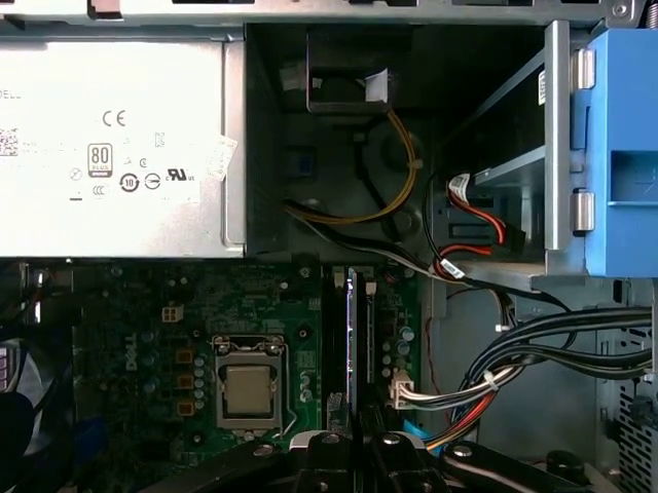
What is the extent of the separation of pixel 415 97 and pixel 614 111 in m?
0.131

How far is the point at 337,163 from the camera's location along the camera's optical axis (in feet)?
0.965

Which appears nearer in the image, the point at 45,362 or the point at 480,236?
the point at 45,362

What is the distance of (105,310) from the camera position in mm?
284

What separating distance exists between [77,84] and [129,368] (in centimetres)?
20.8

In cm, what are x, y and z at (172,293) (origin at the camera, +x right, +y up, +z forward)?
(-10.9, -2.9, 28.4)

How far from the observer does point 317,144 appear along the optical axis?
0.294 m

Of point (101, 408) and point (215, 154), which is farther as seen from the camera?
point (101, 408)

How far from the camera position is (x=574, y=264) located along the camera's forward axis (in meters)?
0.140

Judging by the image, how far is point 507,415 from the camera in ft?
1.021

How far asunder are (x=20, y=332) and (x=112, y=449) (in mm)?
122

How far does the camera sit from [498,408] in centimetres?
31.1

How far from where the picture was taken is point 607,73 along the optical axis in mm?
131

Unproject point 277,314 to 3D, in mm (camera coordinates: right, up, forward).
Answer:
(-35, -44, 285)

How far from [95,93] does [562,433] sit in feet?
1.210

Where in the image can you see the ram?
(352, 328)

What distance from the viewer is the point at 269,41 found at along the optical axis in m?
0.155
